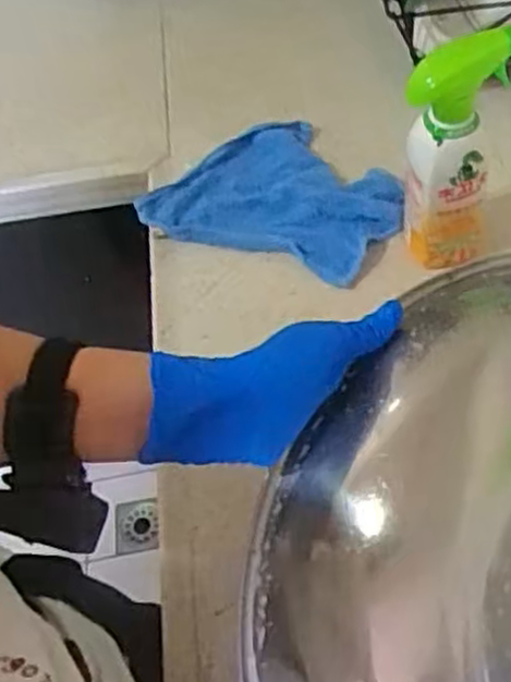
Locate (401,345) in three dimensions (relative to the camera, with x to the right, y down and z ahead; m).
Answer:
(0.087, 0.002, 0.469)

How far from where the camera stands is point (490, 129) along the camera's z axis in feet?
2.672

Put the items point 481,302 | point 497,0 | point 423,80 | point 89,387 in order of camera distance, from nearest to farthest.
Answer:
point 89,387 < point 481,302 < point 423,80 < point 497,0

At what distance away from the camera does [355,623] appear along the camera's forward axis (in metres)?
0.471

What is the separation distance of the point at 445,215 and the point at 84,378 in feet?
1.210

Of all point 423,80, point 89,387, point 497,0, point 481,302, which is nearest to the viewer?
point 89,387

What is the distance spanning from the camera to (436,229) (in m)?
0.691

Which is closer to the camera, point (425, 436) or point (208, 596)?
point (425, 436)

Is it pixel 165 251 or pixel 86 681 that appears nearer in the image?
pixel 86 681

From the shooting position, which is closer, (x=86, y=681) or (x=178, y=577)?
(x=86, y=681)

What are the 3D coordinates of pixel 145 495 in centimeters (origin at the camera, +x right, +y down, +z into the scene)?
(-18.9, 26.7, 147.2)

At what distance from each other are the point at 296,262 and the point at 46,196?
28.9cm

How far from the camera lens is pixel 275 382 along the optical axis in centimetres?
45.8

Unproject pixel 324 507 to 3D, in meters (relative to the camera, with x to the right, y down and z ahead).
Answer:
(0.042, 0.097, 0.482)

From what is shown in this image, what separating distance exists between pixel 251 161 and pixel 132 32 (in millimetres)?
339

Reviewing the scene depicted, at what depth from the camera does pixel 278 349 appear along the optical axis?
45.9 cm

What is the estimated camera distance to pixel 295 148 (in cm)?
82.4

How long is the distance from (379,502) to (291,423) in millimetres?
74

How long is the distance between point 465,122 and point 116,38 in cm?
59.9

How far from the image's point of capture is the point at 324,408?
0.464 m

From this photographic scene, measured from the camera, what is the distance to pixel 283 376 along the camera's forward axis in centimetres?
46.1

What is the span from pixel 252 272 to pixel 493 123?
1.020 ft

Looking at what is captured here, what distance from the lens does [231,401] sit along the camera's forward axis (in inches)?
17.59
